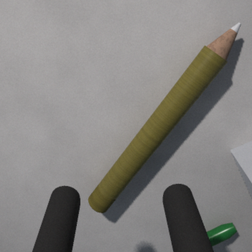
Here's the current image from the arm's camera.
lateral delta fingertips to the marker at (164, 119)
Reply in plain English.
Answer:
Lining my fingers up with the marker at (164, 119) takes a sideways move of 0.025 metres right.
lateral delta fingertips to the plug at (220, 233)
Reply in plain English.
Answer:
Lining my fingers up with the plug at (220, 233) takes a sideways move of 0.071 metres right.
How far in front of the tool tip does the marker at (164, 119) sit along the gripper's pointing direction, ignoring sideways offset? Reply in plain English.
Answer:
Depth-wise, along the approach, the marker at (164, 119) lies in front of the fingers by 0.049 metres.
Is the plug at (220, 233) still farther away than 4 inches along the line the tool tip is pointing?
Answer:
nope
